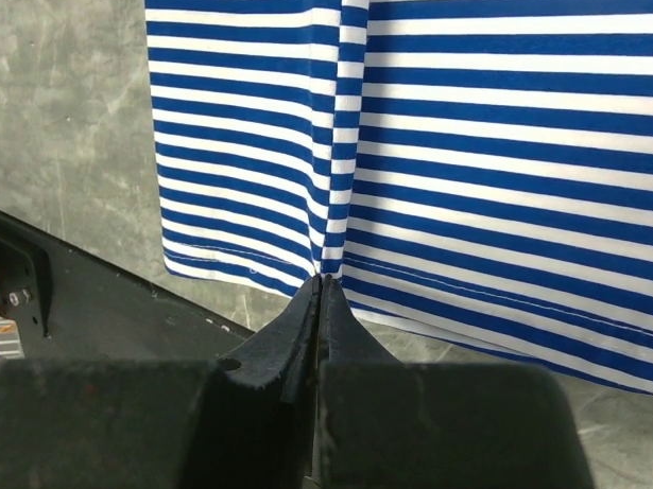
<question>Looking at this photo, what's the depth of point column 137, row 224? Answer in a sentence.</question>
<answer>From the lens, point column 137, row 224 is about 23.0 centimeters away.</answer>
<question>What distance separates point column 392, row 370 from point column 354, row 257? Answer in a sentence.</question>
<answer>Measured point to point, point column 392, row 370 and point column 354, row 257 are 12.6 centimeters apart.</answer>
<question>Depth of point column 392, row 370 from the viewer? Answer in a sentence.</question>
<answer>Point column 392, row 370 lies at roughly 3.3 centimeters from the camera.</answer>
<question>Tell me the distance between the camera and point column 253, row 225. Answer in a sentence.</question>
<answer>Looking through the camera, point column 253, row 225 is about 18.2 centimeters away.</answer>
<question>Which of point column 354, row 257 and point column 360, row 338 is the camera farther from? Answer in a sentence.</question>
<answer>Checking point column 354, row 257 against point column 360, row 338, the farther from the camera turns out to be point column 354, row 257.</answer>
<question>Point column 253, row 225 from point column 360, row 127, distance? Answer in a sentence.</question>
<answer>As the crow flies, point column 253, row 225 to point column 360, row 127 is 6.7 centimeters.</answer>
